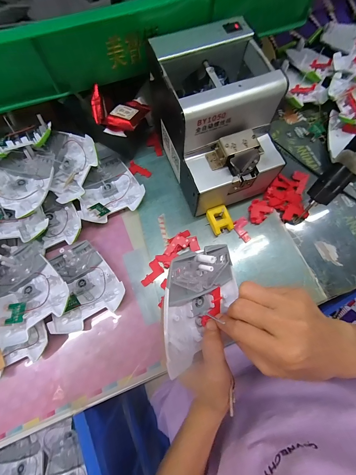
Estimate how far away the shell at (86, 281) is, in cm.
29.9
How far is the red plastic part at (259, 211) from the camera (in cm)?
34.0
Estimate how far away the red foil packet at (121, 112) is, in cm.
30.6
